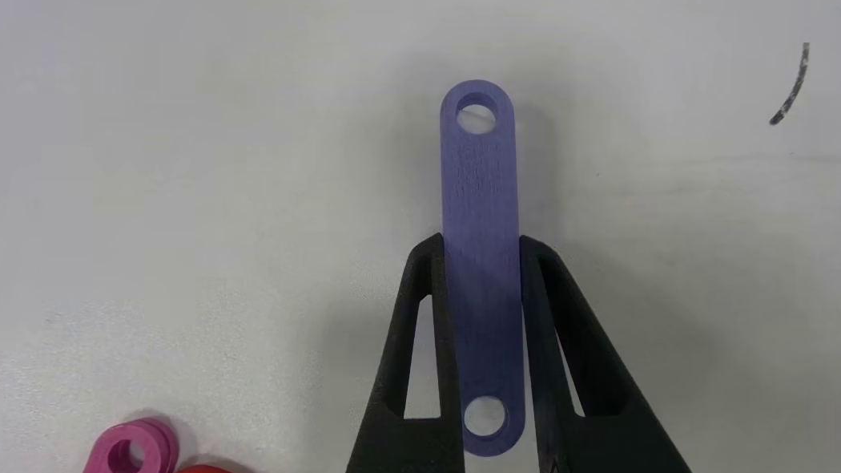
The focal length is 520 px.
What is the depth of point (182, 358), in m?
0.14
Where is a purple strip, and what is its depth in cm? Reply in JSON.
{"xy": [478, 154], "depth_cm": 12.1}
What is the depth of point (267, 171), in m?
0.14
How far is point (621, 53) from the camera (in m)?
0.15
